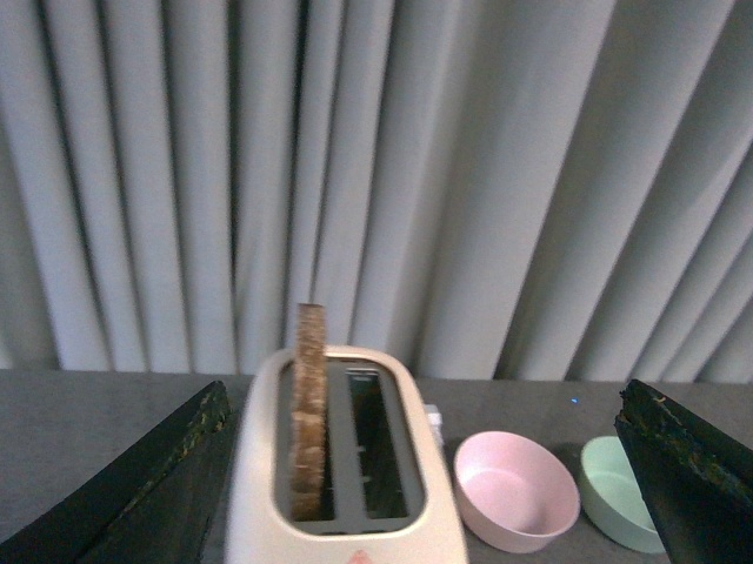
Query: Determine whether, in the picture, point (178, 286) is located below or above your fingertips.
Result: Above.
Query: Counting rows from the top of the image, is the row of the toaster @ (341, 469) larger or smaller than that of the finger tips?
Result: Larger.
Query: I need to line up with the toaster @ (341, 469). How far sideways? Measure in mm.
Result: 30 mm to the left.
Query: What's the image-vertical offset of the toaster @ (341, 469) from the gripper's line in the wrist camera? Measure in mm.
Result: 171 mm down.
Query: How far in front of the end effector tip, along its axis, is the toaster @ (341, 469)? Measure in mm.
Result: 117 mm.
